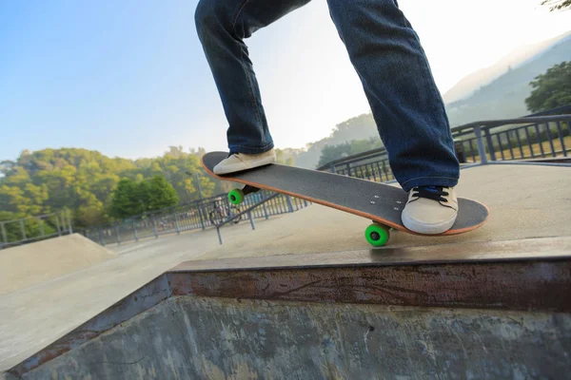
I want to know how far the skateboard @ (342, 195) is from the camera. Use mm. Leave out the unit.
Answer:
917
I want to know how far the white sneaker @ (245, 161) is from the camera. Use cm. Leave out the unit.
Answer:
106.8
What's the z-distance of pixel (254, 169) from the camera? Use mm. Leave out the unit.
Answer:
1103
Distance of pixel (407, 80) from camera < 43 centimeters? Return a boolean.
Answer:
false
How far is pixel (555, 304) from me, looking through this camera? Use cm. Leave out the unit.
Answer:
54.7
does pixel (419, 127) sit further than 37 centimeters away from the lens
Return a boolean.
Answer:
true
